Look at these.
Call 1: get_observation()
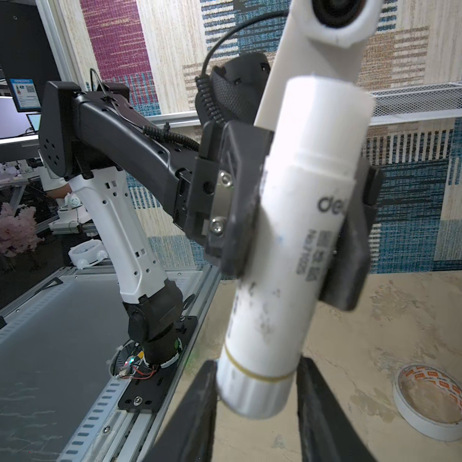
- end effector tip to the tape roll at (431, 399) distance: 41.3 cm
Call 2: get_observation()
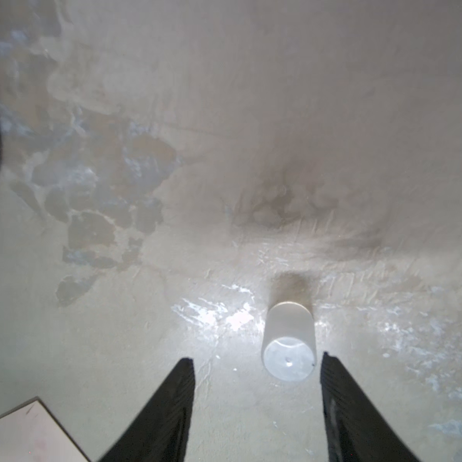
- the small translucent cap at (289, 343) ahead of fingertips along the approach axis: 1.7 cm
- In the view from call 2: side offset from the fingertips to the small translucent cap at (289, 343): 1.4 cm to the right
